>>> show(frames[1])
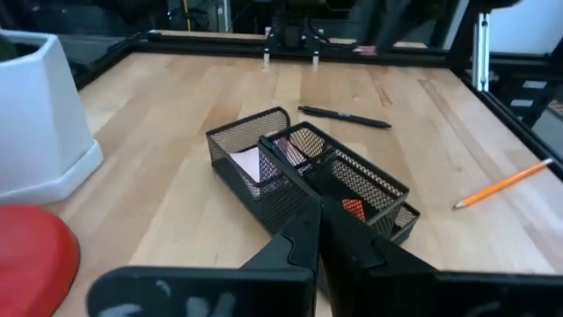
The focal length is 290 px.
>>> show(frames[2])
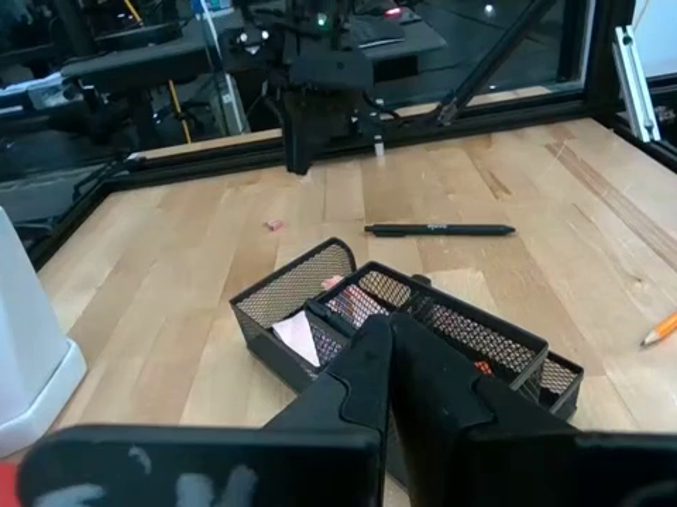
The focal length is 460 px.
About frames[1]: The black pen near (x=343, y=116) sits forty-four centimetres from the camera.
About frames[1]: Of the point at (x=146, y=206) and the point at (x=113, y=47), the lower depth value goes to the point at (x=146, y=206).
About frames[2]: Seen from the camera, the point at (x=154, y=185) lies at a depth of seventy centimetres.
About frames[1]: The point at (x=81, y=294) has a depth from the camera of twenty-two centimetres.
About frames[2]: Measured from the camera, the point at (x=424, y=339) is nine centimetres away.
